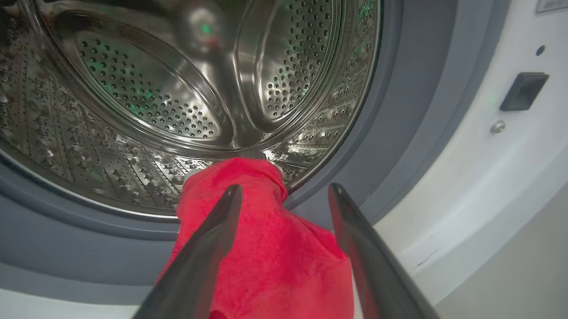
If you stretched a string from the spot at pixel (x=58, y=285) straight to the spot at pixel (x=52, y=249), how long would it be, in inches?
1.4 inches
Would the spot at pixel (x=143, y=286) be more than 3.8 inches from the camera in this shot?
yes
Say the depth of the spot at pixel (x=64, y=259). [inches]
6.6 inches
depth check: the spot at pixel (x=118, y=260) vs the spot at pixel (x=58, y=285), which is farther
the spot at pixel (x=118, y=260)
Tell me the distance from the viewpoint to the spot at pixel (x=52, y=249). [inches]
6.7 inches
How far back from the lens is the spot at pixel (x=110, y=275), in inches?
6.9 inches
